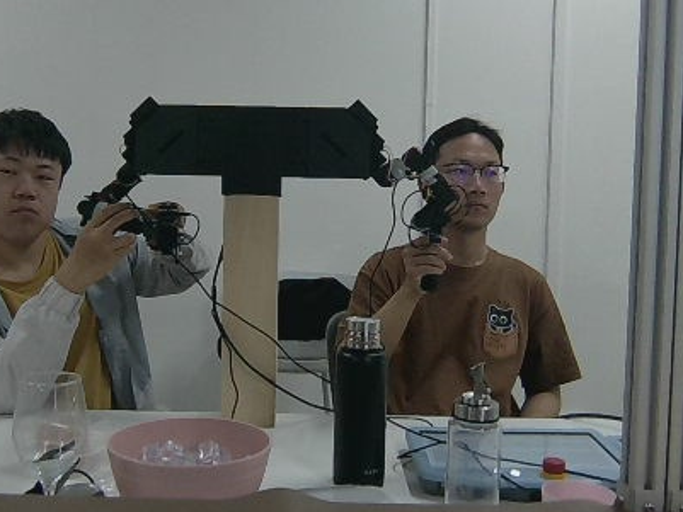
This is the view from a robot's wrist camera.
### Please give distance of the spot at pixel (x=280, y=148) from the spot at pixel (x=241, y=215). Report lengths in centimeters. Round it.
13 centimeters

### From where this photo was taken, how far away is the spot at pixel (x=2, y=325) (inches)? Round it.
57 inches

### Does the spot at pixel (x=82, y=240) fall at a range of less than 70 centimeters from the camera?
no

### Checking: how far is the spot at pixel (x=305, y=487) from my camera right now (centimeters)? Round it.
106 centimeters

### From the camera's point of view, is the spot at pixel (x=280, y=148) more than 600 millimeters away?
yes

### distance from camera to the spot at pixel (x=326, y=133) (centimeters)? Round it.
130 centimeters

